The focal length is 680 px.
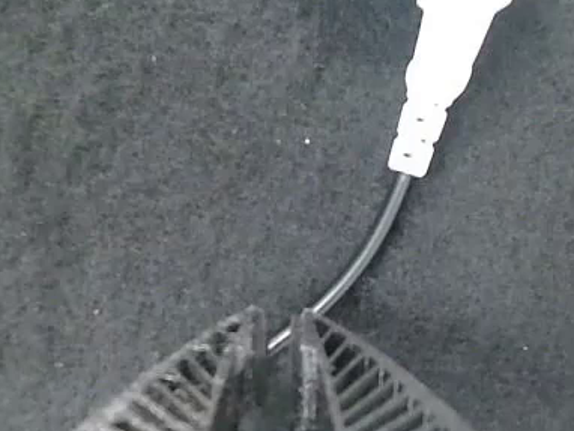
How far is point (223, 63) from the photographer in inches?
5.38

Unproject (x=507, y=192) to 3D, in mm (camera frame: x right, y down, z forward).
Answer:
(44, -5, 136)

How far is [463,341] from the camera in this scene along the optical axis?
133 mm

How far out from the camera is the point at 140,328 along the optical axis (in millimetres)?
131

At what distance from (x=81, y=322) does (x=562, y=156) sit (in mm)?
100

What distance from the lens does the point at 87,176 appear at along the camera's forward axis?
0.13 metres

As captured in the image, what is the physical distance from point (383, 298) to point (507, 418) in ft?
0.11

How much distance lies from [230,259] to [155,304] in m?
0.02

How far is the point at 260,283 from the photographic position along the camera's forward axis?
5.21 inches

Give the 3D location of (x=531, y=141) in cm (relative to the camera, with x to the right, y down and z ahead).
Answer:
(5.0, -1.5, 13.7)

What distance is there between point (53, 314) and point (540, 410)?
9.6cm

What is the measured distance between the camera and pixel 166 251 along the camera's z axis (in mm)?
132

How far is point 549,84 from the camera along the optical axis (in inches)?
5.47

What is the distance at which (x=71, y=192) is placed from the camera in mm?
133

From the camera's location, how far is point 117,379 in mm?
129

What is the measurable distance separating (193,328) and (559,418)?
0.07 meters

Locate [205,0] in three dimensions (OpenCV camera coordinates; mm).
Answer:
(-16, -42, 138)

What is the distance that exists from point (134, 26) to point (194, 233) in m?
0.04
